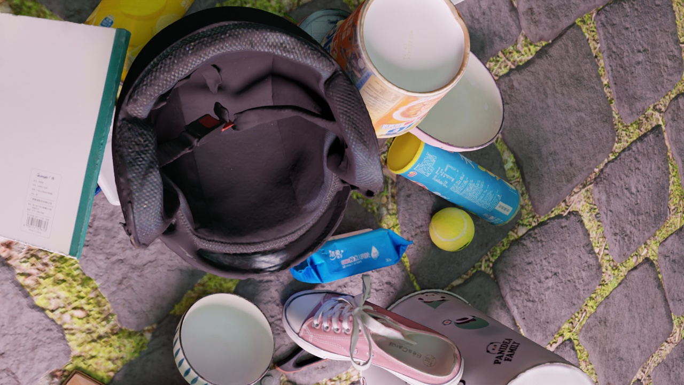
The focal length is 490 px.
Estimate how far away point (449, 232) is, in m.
0.693
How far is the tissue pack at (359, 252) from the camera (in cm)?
63.5
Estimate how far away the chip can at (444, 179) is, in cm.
71.3
